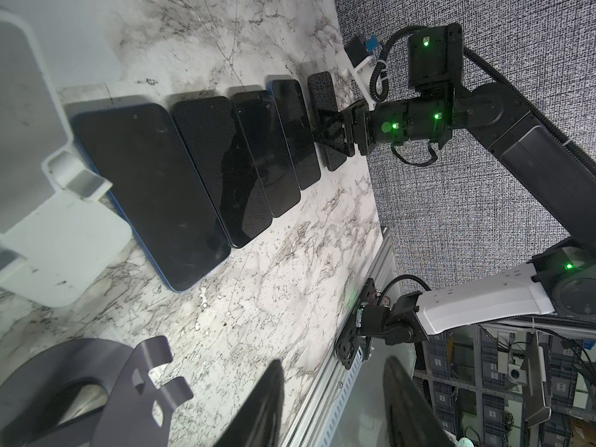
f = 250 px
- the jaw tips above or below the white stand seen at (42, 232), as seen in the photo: below
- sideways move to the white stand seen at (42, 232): 18.0 cm to the left
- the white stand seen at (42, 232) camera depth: 15.6 cm
